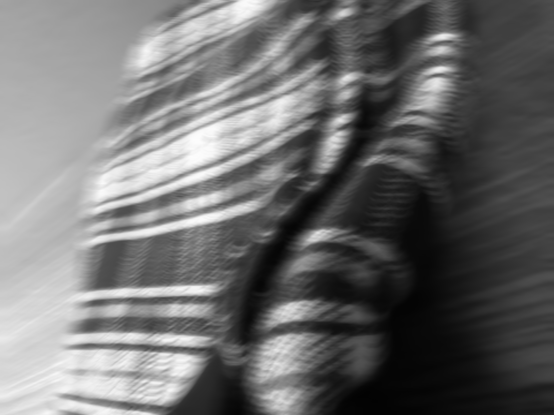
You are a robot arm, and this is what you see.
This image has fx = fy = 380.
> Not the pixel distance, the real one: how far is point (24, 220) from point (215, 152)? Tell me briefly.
The distance separating point (24, 220) and point (215, 152) is roughly 34.3 centimetres.
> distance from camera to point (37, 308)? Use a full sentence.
In this image, the depth of point (37, 308) is roughly 28.7 centimetres.
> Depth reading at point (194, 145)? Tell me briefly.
From the lens, point (194, 145) is about 17.1 centimetres away.
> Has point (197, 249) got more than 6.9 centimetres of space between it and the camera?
yes
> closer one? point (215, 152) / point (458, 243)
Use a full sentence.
Comparing how far point (215, 152) and point (458, 243) are from the camera, the nearer is point (458, 243).
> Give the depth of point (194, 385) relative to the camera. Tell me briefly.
The range from the camera to point (194, 385) is 6.3 centimetres.
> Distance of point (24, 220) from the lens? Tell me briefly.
The photo places point (24, 220) at a depth of 40.2 centimetres.
